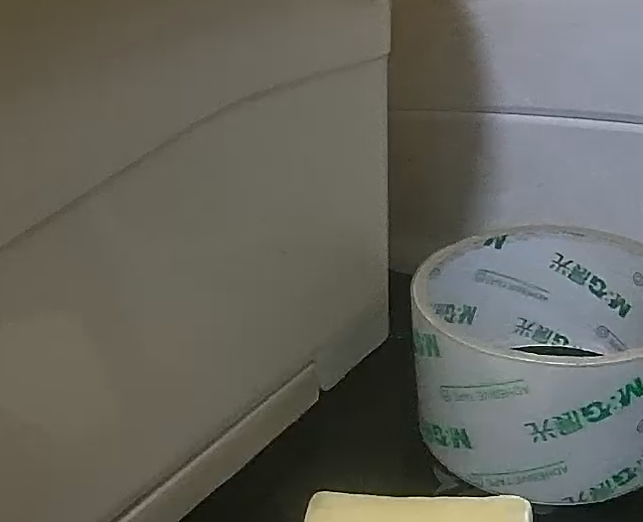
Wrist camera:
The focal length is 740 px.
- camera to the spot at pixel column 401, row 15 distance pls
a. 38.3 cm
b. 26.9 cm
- b
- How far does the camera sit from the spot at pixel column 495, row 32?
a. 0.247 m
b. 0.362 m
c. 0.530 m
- a
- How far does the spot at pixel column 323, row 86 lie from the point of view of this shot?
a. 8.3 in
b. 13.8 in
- a
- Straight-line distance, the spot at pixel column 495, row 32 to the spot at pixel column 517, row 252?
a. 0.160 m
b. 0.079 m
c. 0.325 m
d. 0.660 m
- b
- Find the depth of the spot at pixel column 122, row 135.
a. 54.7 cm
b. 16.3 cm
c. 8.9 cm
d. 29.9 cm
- b
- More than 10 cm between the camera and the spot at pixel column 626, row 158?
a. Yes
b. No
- a
